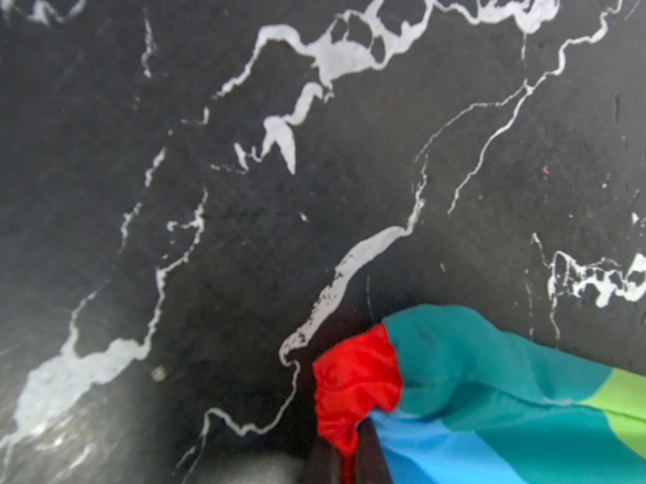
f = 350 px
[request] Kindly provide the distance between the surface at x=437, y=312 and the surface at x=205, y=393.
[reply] 0.067m
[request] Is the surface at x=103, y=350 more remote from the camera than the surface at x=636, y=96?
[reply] no
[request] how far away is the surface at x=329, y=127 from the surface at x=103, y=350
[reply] 0.072m
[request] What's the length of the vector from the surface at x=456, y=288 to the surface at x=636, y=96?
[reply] 0.101m
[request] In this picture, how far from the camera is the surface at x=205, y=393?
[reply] 0.088m
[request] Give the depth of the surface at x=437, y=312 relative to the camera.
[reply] 0.102m
